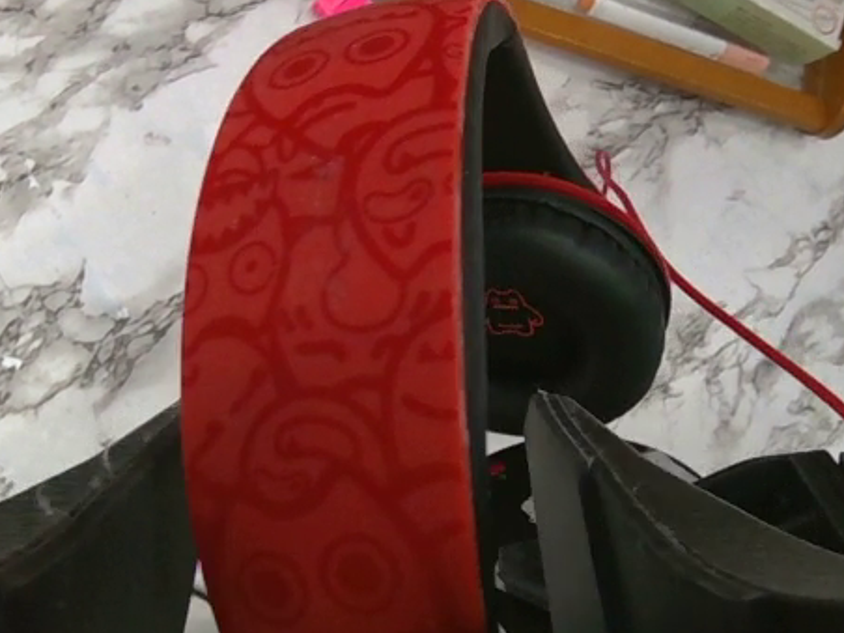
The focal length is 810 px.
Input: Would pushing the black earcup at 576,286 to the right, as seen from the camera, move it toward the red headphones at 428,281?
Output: no
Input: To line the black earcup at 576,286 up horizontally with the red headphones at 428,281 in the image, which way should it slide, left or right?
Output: left
